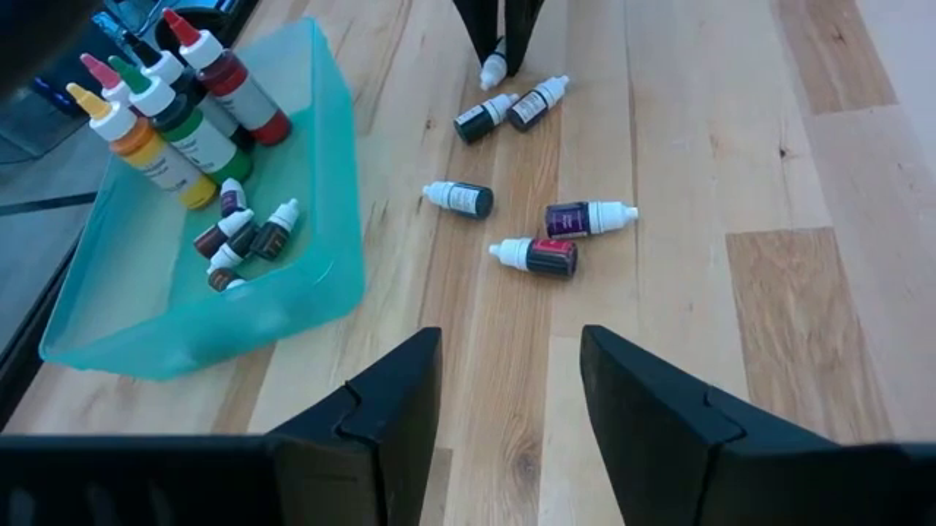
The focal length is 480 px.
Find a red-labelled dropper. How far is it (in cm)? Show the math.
Location: (225, 78)
Opposite edges: (208, 88), (239, 60)
Size in pixels = sqrt((239 - 208)^2 + (88 - 60)^2) = 42 px
Physical size ≈ 3.3 cm
Distance = focal length * physical size / size in pixels = 480 * 3.3 / 42 = 37.7 cm
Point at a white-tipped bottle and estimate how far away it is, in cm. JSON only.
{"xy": [495, 63], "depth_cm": 34.8}
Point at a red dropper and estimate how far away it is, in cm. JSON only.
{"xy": [106, 75], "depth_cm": 35.2}
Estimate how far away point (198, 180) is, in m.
0.389
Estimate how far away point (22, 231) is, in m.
2.275
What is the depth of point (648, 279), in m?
0.242
